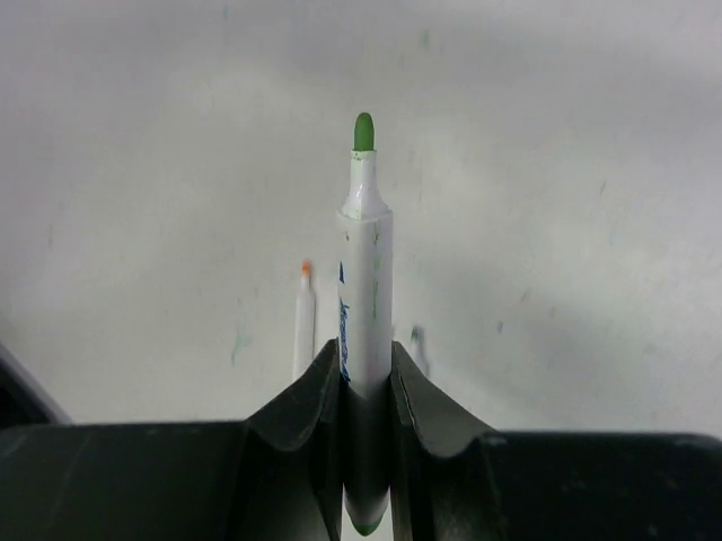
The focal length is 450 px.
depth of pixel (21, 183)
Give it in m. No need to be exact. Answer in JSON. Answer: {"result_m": 0.42}
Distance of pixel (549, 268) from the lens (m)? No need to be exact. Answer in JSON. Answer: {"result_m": 0.23}
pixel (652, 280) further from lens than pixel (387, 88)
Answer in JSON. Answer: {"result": false}
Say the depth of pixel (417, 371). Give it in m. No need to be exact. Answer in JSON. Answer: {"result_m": 0.11}
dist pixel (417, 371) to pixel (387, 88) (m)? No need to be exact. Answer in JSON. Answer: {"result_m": 0.21}
